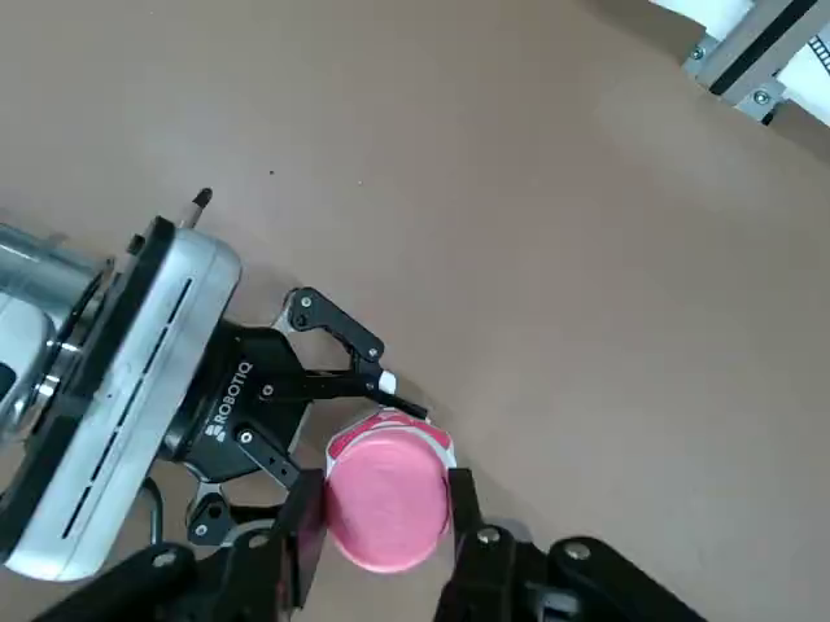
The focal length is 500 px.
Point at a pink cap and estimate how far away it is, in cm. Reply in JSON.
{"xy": [387, 480], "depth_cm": 15.0}
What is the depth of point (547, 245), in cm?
36.7
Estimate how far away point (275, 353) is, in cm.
25.6
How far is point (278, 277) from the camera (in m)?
0.367
